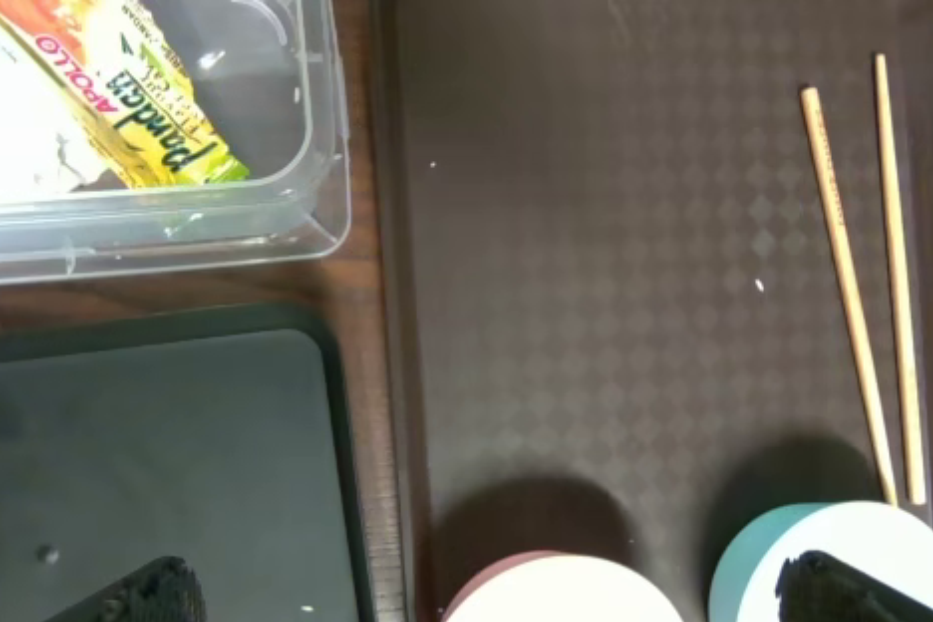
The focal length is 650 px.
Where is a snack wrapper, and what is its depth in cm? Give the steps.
Pixel: (92, 40)
Edge pixels: (74, 116), (164, 38)
Apparent span = √((164 − 74)² + (116 − 38)²) = 119 px
Real span ≈ 4.7 cm
Depth = focal length × real span ÷ apparent span = 650 × 4.7 ÷ 119 = 25.7 cm
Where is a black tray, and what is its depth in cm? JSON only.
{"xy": [136, 439], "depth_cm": 27.8}
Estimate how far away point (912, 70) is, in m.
0.347
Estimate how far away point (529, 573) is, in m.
0.268
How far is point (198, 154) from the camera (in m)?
0.269
